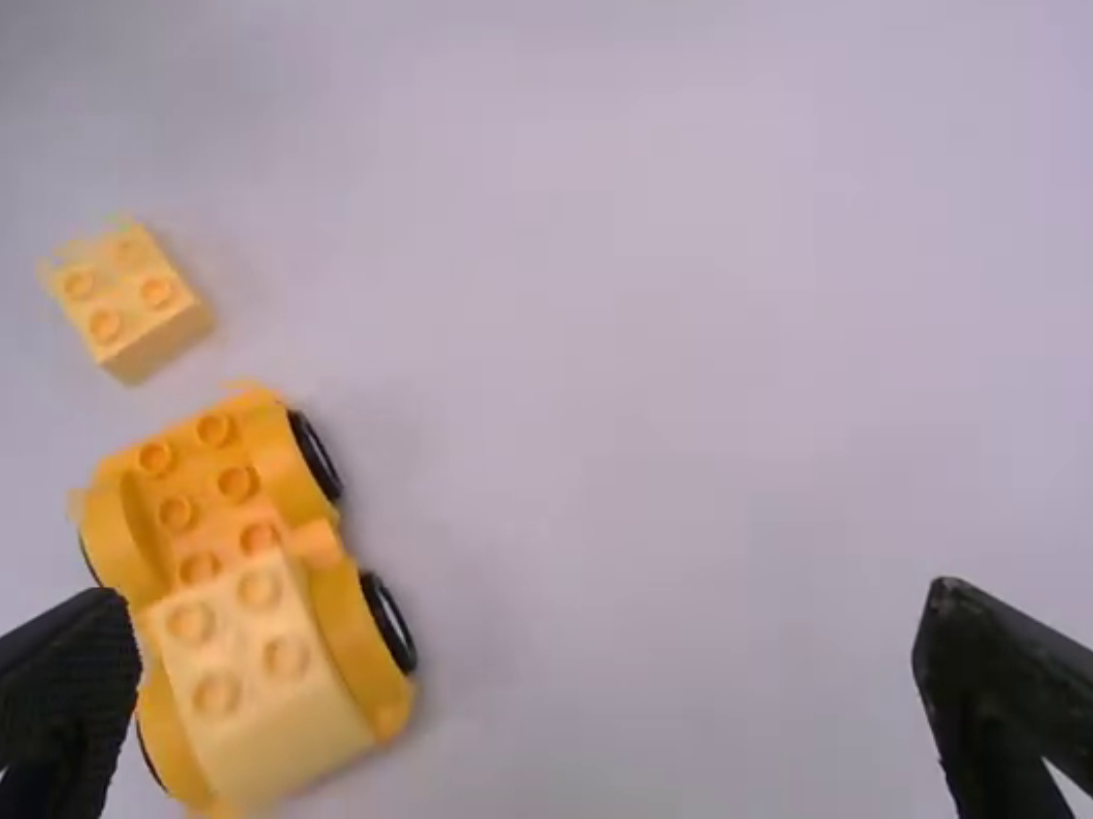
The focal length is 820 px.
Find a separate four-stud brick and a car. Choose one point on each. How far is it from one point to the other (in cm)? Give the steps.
Separate four-stud brick: at (127, 298), depth ~ 23.0 cm
Car: at (195, 509), depth ~ 20.3 cm
Difference across the image ~ 6.2 cm
Depth difference = 23.0 - 20.3 = 2.7 cm
Distance = sqrt(difference across the image**2 + depth difference**2) = sqrt(6.2**2 + 2.7**2) = 6.8 cm
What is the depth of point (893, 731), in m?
0.201
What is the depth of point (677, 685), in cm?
20.6
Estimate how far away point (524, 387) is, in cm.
23.9
